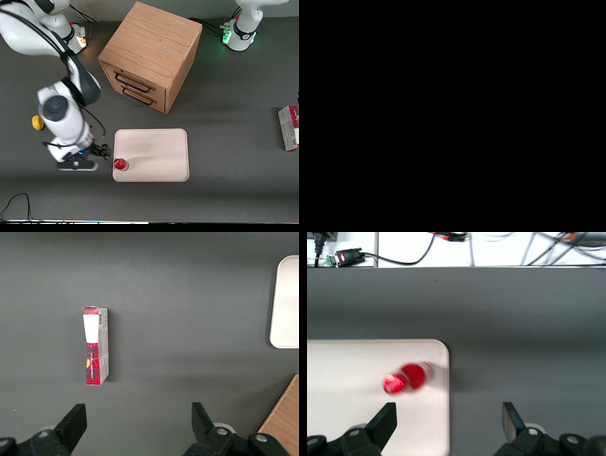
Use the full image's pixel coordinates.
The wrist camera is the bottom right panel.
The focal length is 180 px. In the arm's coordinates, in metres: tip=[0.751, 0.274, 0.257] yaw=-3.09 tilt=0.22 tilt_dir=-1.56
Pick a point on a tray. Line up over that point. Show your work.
Tray: pixel (353, 372)
Going straight down, the gripper lands at: (454, 378)
Gap right in the image ≈ -0.232 m
Gap up in the image ≈ 0.017 m
Image right, in the arm's axes = (cos(yaw), sin(yaw)) = (cos(-3.09), sin(-3.09)) = (-0.999, -0.052)
Image up, in the arm's axes = (-sin(yaw), cos(yaw)) = (0.052, -0.999)
Move = gap right × image right + gap up × image up = -0.232 × (-0.999, -0.052) + 0.017 × (0.052, -0.999) = (0.233, -0.005) m
Target = tip + move = (0.751, 0.274) + (0.233, -0.005) = (0.984, 0.269) m
Length of the move = √(0.233² + (-0.005)²) = 0.233 m
Lined up before the move (within 0.02 m)? 0.233 ≥ 0.02, so no
